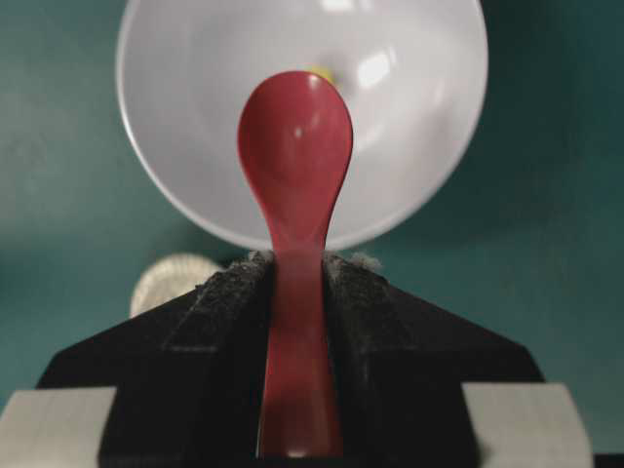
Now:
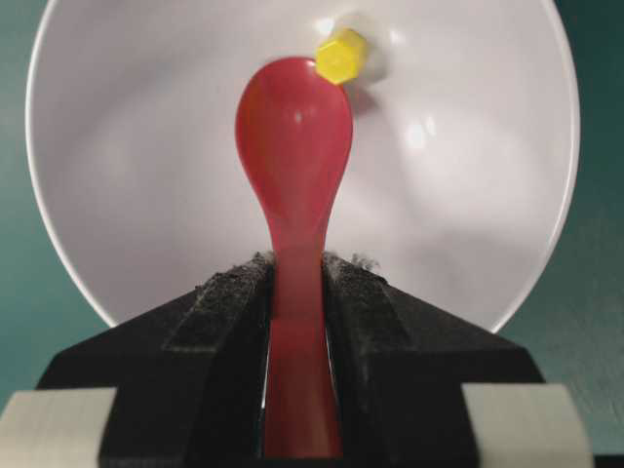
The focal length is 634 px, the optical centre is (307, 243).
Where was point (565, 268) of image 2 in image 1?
[497, 197]
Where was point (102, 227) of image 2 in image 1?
[157, 131]
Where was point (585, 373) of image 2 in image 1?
[512, 281]
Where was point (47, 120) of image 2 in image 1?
[128, 49]
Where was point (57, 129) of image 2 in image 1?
[133, 57]
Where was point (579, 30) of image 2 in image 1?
[506, 24]
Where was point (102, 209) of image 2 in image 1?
[158, 119]
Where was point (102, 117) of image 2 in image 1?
[164, 56]
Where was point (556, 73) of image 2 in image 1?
[475, 23]
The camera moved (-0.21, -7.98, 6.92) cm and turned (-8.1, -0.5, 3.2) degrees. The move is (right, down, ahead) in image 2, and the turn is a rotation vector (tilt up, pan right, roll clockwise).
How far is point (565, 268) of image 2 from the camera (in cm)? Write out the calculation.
In image 1: (497, 197)
Lens distortion: small
Corrected for the turn = (497, 197) rotated by (8.1, 0.5, -3.2) degrees = (502, 94)
Shift in y = 94 − 268 = -174 px
Pixels from centre = 94 − 243 = -149 px
Depth = (focal length × move down − pixels from centre × move ahead) / shift = (634 × (-7.98) − (-149) × 6.92) / (-174) = (-5059.32 − (-1031.08)) / (-174) = -4028.24 / (-174) = 23.2 cm
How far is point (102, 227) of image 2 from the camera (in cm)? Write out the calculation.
In image 1: (157, 131)
Lens distortion: small
Corrected for the turn = (157, 131) rotated by (8.1, 0.5, -3.2) degrees = (149, 45)
Shift in y = 45 − 227 = -182 px
Pixels from centre = 45 − 243 = -198 px
Depth = (focal length × move down − pixels from centre × move ahead) / shift = (634 × (-7.98) − (-198) × 6.92) / (-182) = (-5059.32 − (-1370.16)) / (-182) = -3689.16 / (-182) = 20.3 cm
